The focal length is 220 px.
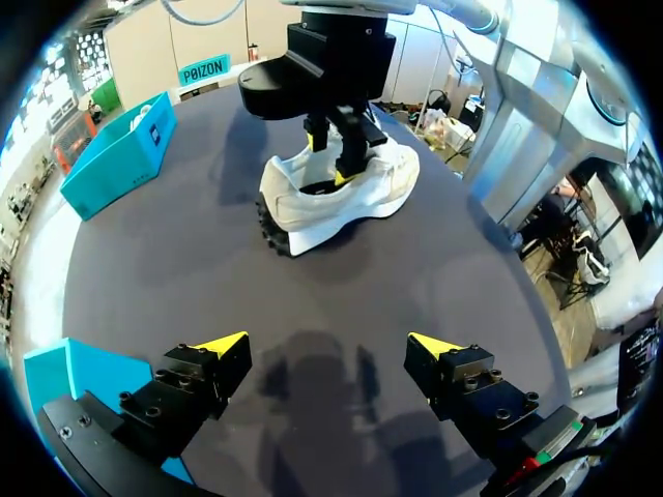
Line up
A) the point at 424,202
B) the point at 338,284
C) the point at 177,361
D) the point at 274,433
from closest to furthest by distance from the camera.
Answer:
the point at 177,361 → the point at 274,433 → the point at 338,284 → the point at 424,202

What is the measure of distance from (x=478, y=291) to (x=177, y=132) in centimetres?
85.8

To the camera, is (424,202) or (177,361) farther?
(424,202)

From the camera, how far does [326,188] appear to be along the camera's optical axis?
0.301 m

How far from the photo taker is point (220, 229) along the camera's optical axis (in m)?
0.306

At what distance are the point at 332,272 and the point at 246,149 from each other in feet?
1.118

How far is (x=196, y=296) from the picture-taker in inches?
9.88

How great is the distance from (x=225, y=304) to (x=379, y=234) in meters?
0.234

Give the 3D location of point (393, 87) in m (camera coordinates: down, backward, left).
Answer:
(-1.955, -1.951, -0.746)

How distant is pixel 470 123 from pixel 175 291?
9.072ft

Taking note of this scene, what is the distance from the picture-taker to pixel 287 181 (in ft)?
0.696

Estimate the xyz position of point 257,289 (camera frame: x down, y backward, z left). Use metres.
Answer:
(0.045, -0.263, 0.091)

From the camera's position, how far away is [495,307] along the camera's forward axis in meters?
0.263

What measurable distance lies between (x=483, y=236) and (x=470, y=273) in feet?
0.318

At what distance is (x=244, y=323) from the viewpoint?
24.0cm

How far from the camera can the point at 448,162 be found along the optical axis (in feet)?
5.592

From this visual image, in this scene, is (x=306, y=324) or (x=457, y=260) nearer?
(x=306, y=324)

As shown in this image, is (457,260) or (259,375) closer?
(259,375)

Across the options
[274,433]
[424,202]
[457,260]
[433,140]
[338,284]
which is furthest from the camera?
[433,140]

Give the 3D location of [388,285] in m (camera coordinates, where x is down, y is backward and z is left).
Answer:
(0.041, -0.276, -0.077)

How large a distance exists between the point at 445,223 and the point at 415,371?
310 mm

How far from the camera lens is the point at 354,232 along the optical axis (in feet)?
1.032

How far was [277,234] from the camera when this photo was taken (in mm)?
275
